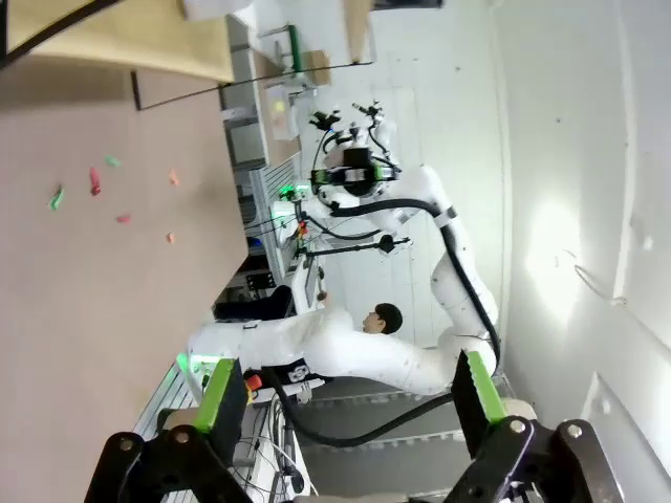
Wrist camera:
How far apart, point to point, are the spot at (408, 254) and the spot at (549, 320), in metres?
approx. 1.54 m

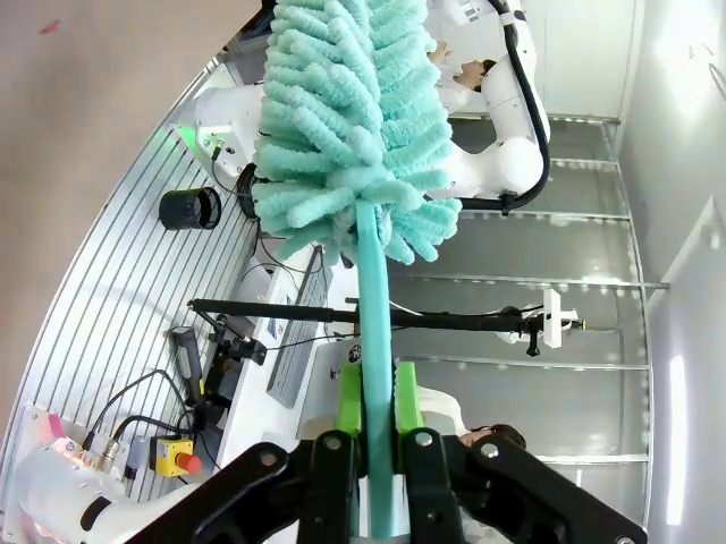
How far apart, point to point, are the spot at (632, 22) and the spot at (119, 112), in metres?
approx. 3.76 m

